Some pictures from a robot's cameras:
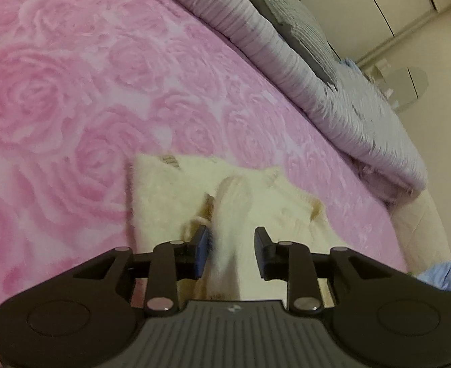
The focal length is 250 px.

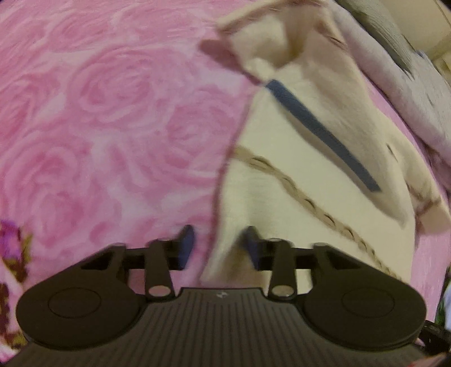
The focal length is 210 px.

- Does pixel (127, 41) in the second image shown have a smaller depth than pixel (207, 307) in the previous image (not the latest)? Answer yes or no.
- no
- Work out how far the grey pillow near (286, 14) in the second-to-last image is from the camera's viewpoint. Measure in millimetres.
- around 598mm
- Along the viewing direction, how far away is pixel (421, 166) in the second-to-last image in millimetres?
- around 973mm
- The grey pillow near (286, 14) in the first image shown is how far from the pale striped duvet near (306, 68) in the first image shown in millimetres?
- around 177mm
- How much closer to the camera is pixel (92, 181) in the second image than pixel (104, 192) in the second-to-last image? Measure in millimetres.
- 39mm
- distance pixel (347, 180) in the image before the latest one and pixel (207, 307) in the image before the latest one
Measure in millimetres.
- around 850mm
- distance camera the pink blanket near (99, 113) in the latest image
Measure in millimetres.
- around 155mm
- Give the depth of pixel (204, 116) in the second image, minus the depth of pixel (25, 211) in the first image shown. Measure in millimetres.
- 75mm
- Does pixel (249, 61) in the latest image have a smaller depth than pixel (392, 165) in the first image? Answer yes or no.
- yes
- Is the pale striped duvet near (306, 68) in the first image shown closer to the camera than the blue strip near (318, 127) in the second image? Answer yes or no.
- no
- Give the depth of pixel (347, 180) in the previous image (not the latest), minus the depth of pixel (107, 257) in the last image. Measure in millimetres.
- 716mm
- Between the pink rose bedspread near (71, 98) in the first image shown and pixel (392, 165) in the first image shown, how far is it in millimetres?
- around 1102mm
